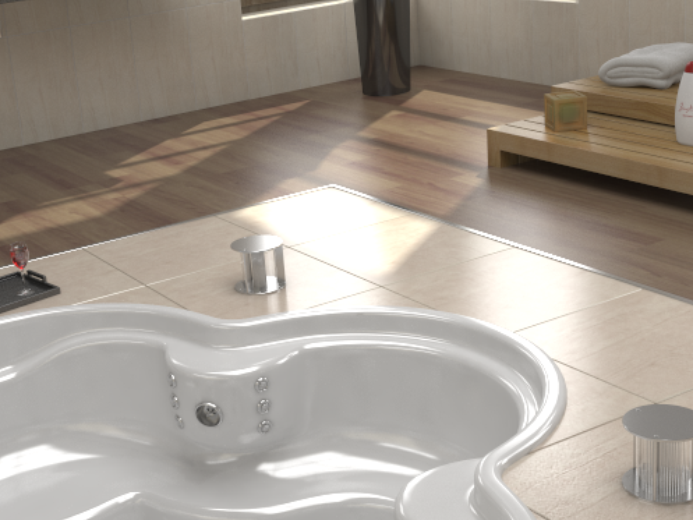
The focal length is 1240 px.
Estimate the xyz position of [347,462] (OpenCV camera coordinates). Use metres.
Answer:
(0.00, 0.54, 3.31)

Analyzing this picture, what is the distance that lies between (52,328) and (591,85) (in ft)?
7.90

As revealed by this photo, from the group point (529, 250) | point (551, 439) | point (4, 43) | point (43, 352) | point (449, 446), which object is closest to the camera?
point (551, 439)

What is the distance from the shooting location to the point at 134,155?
525cm

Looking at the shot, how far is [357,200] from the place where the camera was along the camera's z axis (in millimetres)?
4358

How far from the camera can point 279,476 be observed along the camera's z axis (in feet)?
10.7

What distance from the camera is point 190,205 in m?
4.44

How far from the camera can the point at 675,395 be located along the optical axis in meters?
2.74

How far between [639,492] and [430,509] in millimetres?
391

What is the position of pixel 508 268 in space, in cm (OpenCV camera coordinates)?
(46, 2, 358)

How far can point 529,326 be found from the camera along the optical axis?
316cm

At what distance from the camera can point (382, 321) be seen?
328 cm

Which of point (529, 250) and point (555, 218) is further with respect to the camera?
point (555, 218)

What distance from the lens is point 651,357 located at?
2.94m

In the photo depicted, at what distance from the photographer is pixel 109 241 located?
161 inches

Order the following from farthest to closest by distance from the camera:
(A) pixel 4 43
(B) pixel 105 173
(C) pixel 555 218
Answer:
1. (A) pixel 4 43
2. (B) pixel 105 173
3. (C) pixel 555 218

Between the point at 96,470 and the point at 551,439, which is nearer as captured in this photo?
the point at 551,439

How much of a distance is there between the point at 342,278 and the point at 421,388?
1.63ft

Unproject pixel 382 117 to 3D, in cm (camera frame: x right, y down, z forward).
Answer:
(16, -64, 559)

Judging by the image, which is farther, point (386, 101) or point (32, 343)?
point (386, 101)

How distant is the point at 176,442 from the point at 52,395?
0.39m

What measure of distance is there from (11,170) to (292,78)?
5.69 feet

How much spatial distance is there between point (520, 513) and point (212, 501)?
1.15 metres
